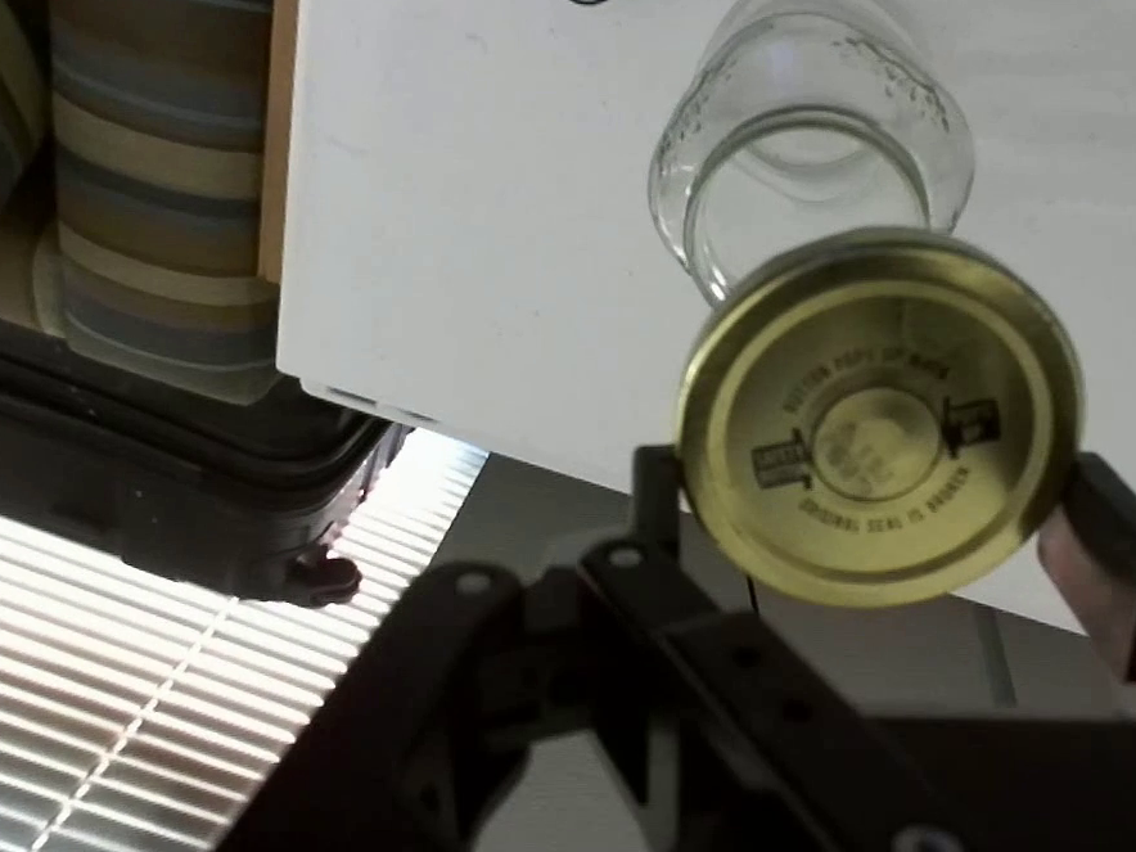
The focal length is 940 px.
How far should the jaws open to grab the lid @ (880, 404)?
6.4cm.
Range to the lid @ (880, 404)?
14.9cm.
